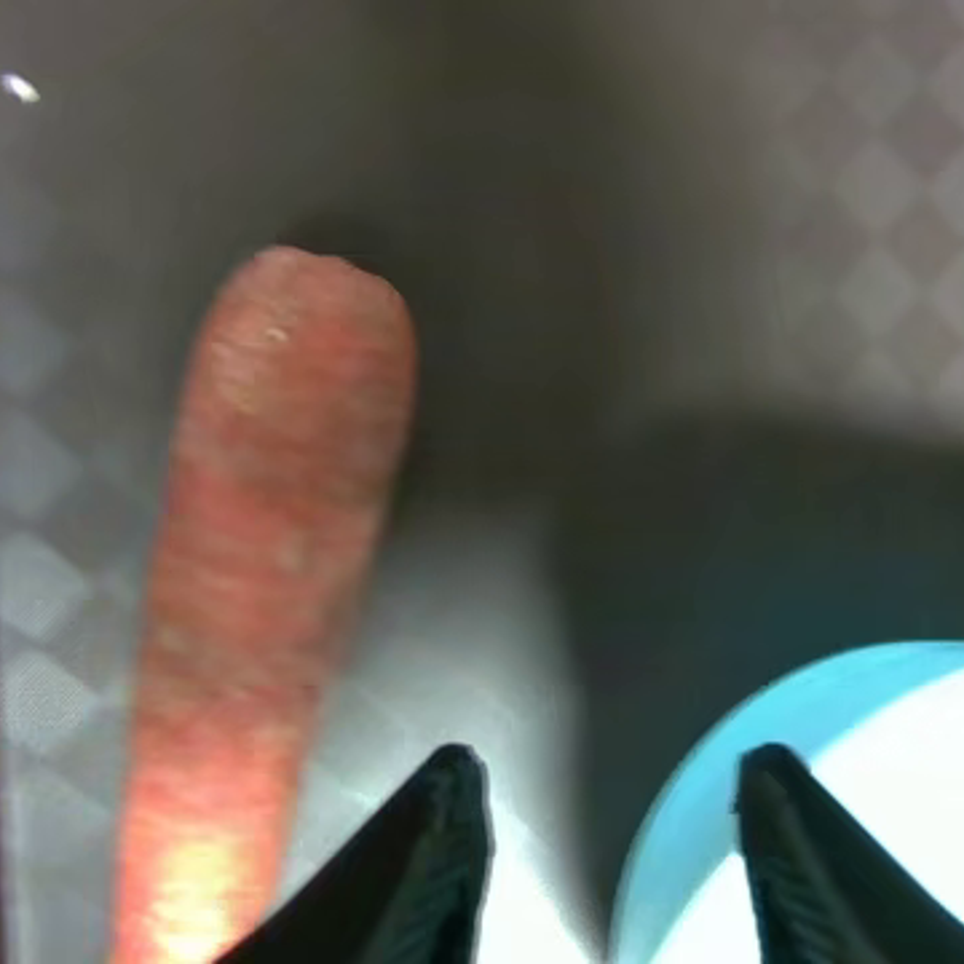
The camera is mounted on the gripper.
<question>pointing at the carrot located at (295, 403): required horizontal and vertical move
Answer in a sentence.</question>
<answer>Shift it 36 millimetres left and 35 millimetres up.</answer>
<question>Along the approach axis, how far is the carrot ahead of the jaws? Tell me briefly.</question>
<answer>Around 26 millimetres to go.</answer>
